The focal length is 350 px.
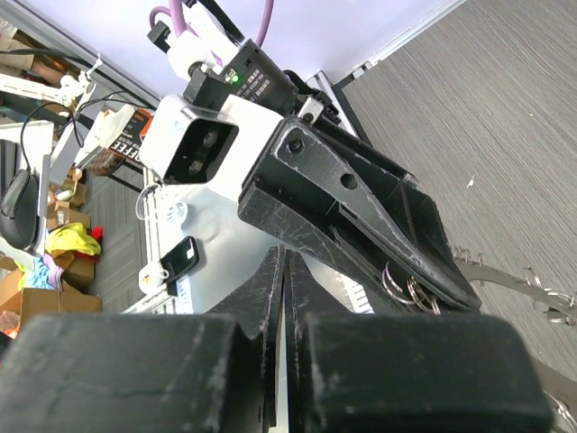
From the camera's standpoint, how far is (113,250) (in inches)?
95.32

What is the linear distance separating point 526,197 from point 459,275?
393 millimetres

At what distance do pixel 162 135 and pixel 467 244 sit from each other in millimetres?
454

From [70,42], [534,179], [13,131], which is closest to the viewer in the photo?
[534,179]

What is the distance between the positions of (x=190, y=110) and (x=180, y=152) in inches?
0.84

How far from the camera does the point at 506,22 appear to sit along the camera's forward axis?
0.57 metres

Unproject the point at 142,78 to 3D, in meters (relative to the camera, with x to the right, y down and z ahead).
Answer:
(-0.274, -0.257, 0.652)

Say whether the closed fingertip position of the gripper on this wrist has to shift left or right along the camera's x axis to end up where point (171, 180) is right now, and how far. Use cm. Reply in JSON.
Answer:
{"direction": "left", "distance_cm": 5.8}

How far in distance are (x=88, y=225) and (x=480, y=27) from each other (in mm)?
2847

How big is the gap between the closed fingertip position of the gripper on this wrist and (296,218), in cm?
4.5

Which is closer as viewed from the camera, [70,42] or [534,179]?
[534,179]

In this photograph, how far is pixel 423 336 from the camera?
0.110 ft

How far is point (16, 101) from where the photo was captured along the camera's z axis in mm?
1062

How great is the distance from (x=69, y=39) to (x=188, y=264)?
0.46 m

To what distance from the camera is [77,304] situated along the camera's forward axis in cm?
218.1

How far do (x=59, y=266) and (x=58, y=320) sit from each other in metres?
2.68

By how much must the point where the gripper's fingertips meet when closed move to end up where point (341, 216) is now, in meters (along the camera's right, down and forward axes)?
(0.031, -0.017, 0.046)

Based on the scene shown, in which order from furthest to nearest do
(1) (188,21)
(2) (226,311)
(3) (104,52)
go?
(3) (104,52) > (1) (188,21) > (2) (226,311)

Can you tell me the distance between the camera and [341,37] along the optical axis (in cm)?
70.5

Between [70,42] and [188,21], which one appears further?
[70,42]

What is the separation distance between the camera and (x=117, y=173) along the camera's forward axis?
7.562 feet

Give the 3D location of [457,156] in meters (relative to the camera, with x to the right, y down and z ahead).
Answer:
(0.259, -0.092, 0.542)

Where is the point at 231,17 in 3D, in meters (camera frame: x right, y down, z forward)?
(-0.102, -0.344, 0.608)

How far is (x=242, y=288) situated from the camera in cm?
10.0

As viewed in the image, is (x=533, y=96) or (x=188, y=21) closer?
(x=188, y=21)

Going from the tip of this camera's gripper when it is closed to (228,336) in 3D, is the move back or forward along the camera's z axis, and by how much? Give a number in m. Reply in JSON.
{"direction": "back", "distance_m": 0.112}

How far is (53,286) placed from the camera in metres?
2.21
